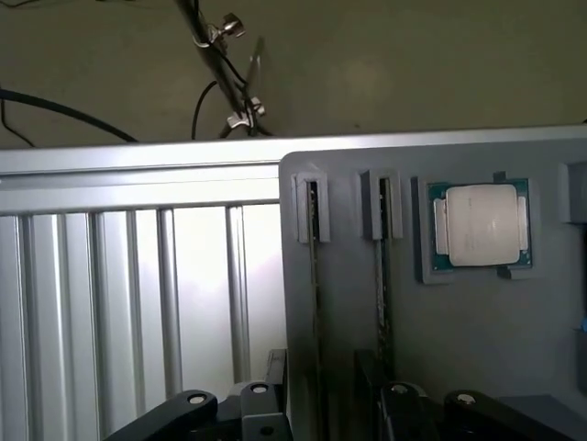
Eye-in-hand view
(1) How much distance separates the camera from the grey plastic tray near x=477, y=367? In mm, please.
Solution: Maybe 201 mm.
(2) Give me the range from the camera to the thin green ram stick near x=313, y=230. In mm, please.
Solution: It's roughly 182 mm from the lens.
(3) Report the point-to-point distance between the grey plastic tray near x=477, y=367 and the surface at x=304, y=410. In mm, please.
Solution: Straight line: 99 mm.
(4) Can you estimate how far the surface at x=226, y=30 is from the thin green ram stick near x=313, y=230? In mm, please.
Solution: Approximately 306 mm.
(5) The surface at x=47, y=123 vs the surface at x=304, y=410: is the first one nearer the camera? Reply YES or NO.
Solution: NO.
